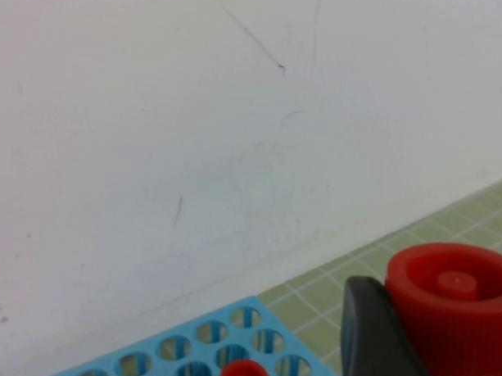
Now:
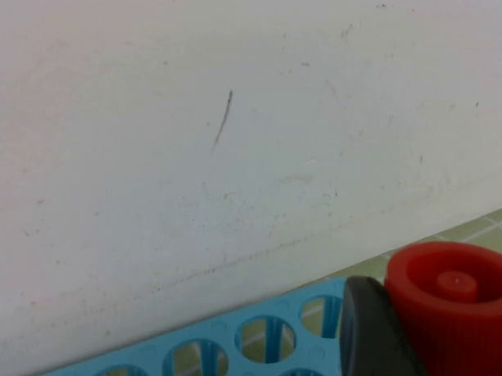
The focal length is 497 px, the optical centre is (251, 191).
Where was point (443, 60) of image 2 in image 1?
[315, 166]
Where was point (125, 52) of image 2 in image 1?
[134, 187]
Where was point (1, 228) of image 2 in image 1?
[66, 287]
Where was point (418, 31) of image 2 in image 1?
[296, 153]
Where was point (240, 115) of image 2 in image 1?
[196, 211]
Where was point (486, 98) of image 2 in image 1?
[347, 183]
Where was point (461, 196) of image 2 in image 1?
[343, 243]
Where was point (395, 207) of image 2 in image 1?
[298, 255]
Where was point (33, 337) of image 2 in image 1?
[77, 353]
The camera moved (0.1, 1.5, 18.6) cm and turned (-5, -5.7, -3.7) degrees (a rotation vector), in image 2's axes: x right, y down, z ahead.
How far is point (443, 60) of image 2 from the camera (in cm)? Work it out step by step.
In image 1: (315, 166)
Lens distortion: small
Corrected for the turn = (315, 166) rotated by (5, 5.7, 3.7) degrees = (370, 127)
Parallax in x = 370 - 443 = -73 px
Pixels from centre = 370 - 251 = 119 px
Depth = (focal length * move right - pixels from centre * move ahead) / parallax = (497 * 0.1 - 119 * 18.6) / (-73) = (49.7 - 2213.4) / (-73) = -2163.7 / (-73) = 29.6 cm
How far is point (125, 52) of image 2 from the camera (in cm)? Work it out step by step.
In image 1: (134, 187)
Lens distortion: small
Corrected for the turn = (134, 187) rotated by (5, 5.7, 3.7) degrees = (187, 138)
Parallax in y = 138 - 52 = 86 px
Pixels from centre = 138 - 191 = -53 px
Depth = (focal length * move down - pixels from centre * move ahead) / parallax = (497 * 1.5 - (-53) * 18.6) / 86 = (745.5 - (-985.8)) / 86 = 1731.3 / 86 = 20.1 cm
